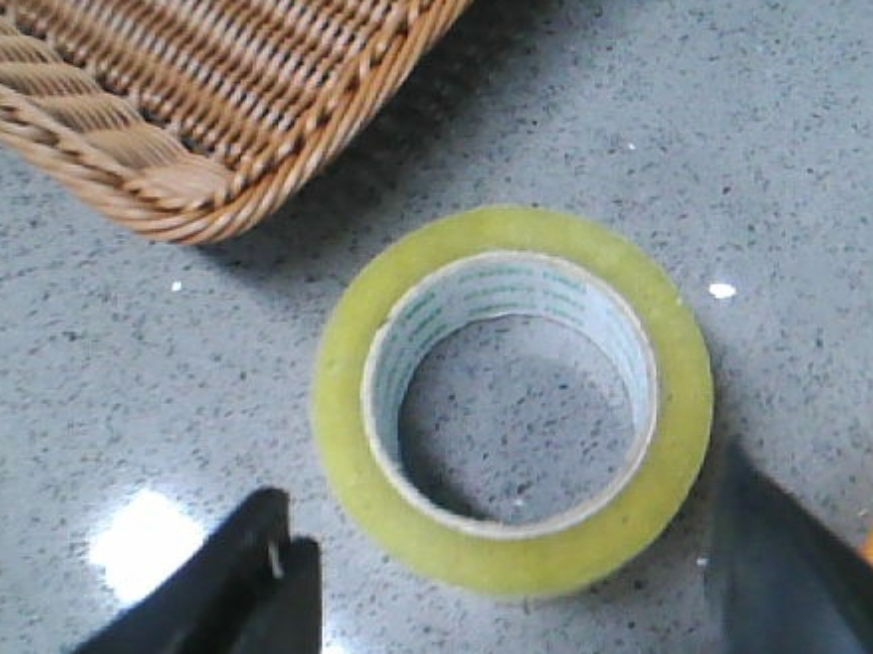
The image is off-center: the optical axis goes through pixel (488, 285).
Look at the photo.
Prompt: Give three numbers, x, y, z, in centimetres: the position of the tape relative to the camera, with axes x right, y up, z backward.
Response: (0.4, 0.7, -28.4)

